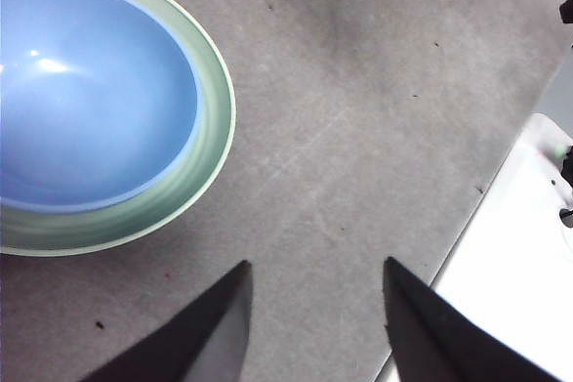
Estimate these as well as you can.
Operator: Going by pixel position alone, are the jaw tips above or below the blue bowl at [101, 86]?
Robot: below
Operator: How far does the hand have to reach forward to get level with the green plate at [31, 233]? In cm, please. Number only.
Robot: 8.5
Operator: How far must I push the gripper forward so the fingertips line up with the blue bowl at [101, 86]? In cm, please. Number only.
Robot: 18.1
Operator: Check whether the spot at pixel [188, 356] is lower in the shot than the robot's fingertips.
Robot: yes
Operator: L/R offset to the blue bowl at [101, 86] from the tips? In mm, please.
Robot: 141 left
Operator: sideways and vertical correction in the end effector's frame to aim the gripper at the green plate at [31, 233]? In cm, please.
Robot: 14.0 left and 3.6 down
